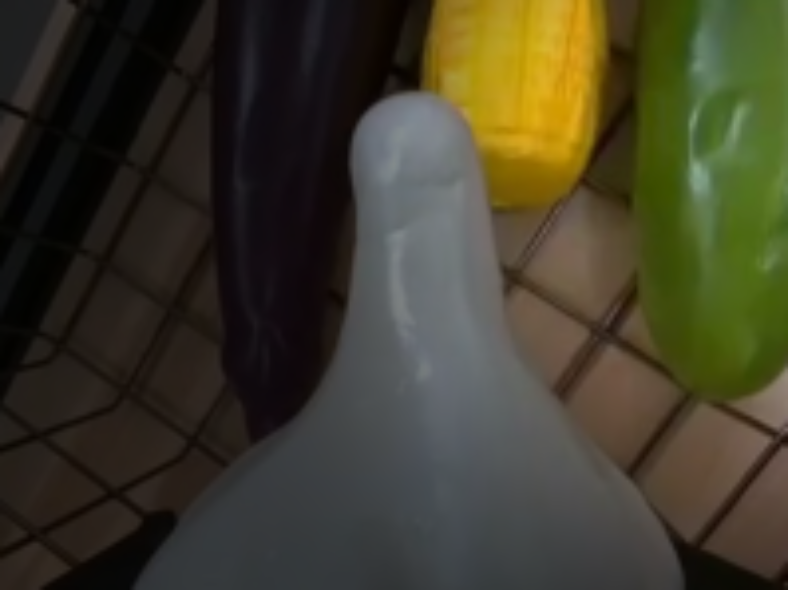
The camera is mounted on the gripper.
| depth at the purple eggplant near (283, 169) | 0.173 metres |
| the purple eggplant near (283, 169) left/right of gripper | Left |
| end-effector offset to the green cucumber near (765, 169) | 0.071 metres right, 0.049 metres up, 0.053 metres forward |
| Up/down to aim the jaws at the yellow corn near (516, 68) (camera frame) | Up |
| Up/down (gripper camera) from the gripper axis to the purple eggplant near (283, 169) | Up |
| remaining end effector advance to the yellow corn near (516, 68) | 0.068 metres |
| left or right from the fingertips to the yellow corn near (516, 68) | Right |
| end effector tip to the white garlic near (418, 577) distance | 0.044 metres |
